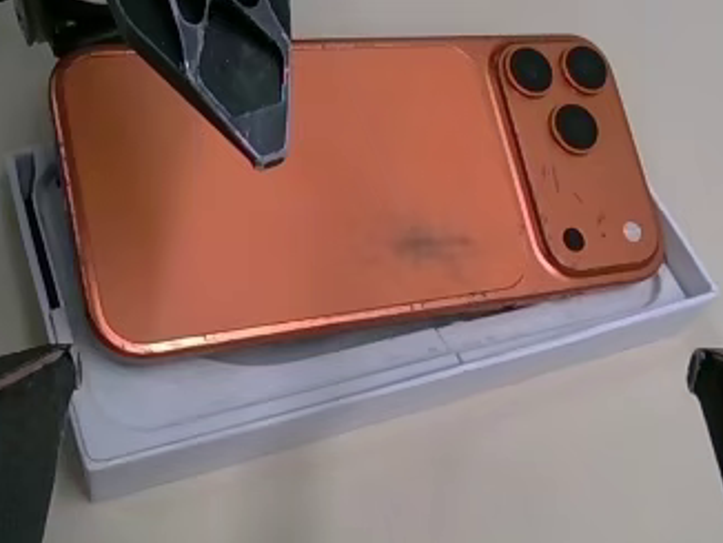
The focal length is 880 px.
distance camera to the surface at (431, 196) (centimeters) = 24.4
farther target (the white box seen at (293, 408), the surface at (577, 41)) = surface at (577, 41)
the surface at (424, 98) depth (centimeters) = 25.5
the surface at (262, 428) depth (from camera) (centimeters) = 21.5
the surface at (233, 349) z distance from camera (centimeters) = 21.5
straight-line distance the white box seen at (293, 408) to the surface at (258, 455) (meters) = 0.015
